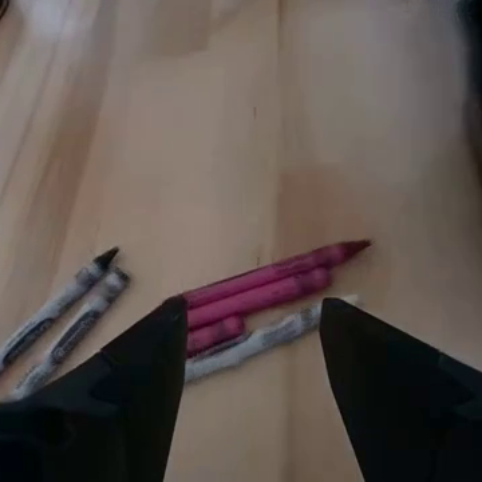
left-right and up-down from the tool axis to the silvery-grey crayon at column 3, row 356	Left by 0.108 m, down by 0.059 m.
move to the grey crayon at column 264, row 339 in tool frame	Right by 0.008 m, down by 0.037 m, forward by 0.050 m.
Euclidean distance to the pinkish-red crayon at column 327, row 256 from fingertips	0.081 m.
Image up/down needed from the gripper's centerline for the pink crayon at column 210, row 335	Down.
